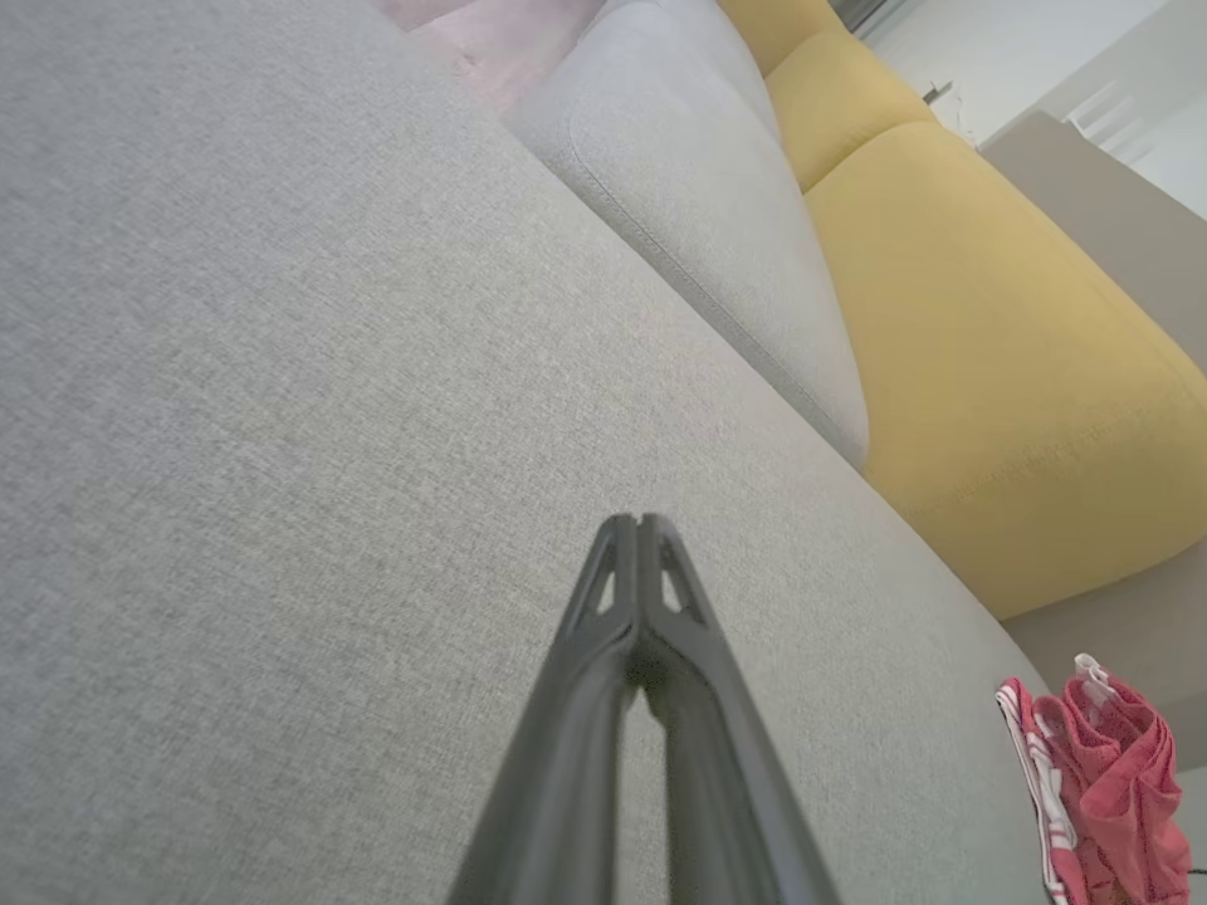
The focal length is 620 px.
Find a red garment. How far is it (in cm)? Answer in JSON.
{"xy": [1107, 733], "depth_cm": 45.1}
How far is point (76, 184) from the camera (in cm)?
16.5
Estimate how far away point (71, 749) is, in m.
0.118
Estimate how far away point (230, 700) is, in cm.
13.9
